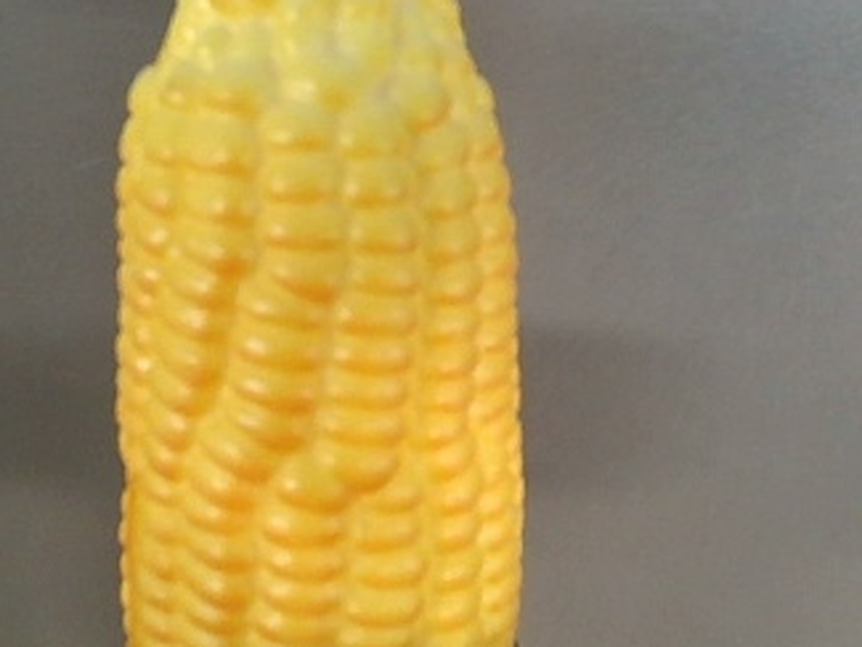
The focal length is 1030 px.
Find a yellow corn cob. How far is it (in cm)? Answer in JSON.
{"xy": [319, 229], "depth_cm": 9.6}
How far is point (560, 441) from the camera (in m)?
0.20
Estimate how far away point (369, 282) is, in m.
0.10
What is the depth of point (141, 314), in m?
0.10
